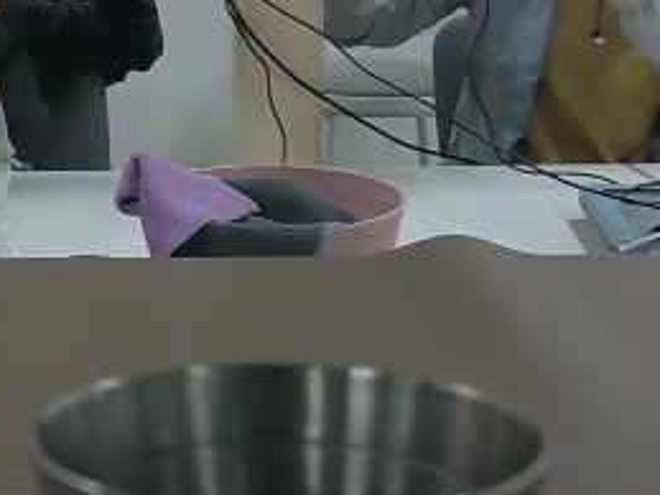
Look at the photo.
Depth estimate for pixel [605, 251], please. In meters, please. Digits only.

1.09

Depth estimate for pixel [615, 353], please. In meters, please. Digits only.

0.57

Depth estimate for pixel [584, 59], please. In meters, please. Digits only.

1.58

Depth estimate for pixel [582, 36], please. In meters, please. Digits only.

1.57

Depth estimate for pixel [21, 483], please. In meters, please. Digits only.

0.42

